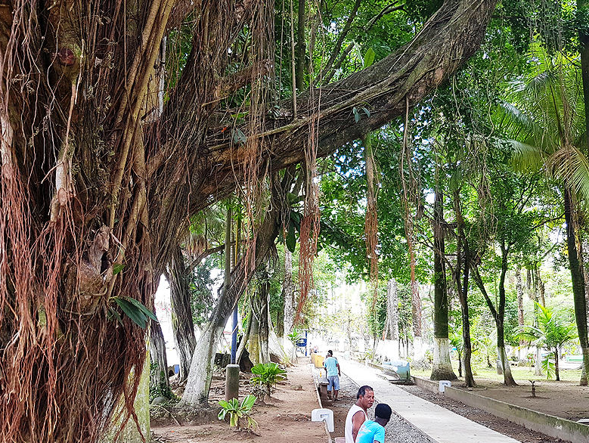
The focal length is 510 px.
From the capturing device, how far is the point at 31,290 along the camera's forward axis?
250 centimetres

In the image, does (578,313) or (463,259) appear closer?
(578,313)

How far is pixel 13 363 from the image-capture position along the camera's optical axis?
2.44 meters

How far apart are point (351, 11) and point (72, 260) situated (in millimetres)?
5644

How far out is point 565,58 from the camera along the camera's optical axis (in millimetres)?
8240

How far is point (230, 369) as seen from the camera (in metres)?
7.99

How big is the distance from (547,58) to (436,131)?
2102 millimetres

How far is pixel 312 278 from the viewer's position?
376 centimetres

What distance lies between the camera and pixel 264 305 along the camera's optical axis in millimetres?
15178

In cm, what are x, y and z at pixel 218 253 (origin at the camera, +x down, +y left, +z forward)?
(102, 238, 1617)

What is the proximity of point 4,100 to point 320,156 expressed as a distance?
236cm

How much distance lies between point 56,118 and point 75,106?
127mm

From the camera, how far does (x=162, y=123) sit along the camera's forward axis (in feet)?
11.3

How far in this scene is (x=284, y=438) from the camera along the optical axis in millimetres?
6579

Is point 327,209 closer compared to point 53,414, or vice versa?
point 53,414

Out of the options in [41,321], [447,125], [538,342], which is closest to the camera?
[41,321]

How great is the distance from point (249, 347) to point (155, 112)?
12408 millimetres

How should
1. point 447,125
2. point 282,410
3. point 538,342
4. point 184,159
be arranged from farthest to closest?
point 538,342
point 282,410
point 447,125
point 184,159

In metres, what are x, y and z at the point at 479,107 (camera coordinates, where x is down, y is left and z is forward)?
(-1.48, -2.42, 6.65)

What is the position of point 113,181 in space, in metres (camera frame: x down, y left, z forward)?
(-0.23, 1.02, 2.92)

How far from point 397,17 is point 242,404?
19.7ft

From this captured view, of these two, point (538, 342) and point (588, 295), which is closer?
point (588, 295)

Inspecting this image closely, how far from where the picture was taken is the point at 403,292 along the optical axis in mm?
24015
